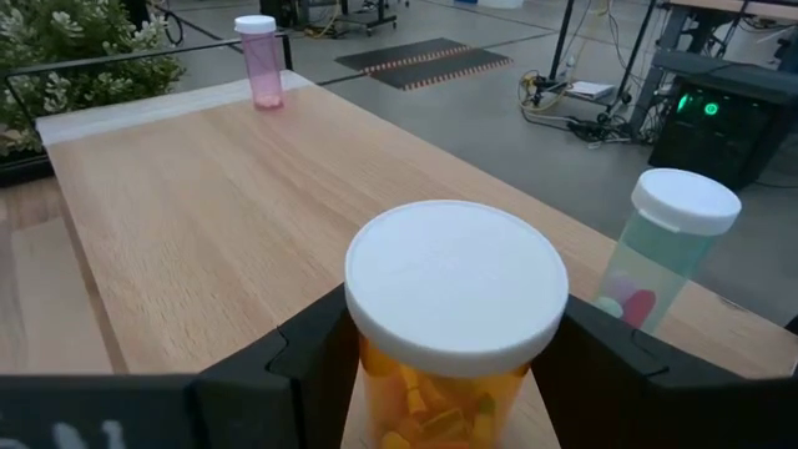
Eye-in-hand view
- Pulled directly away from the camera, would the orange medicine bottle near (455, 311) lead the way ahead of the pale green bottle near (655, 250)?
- No
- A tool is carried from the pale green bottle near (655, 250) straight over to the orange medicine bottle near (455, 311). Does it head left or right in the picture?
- Left
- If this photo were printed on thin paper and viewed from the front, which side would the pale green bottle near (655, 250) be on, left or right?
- Right
